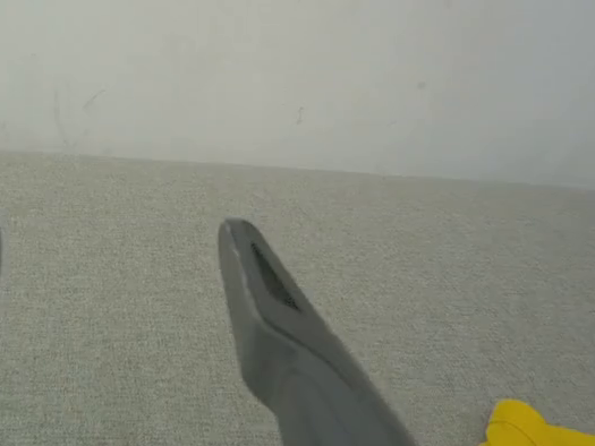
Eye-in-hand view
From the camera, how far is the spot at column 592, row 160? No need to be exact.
31 in
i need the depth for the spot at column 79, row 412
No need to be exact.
9 in
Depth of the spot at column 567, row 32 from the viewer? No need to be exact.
27 in
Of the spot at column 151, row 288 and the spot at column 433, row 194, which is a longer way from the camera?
The spot at column 433, row 194
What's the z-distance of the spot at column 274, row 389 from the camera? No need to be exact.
3 in
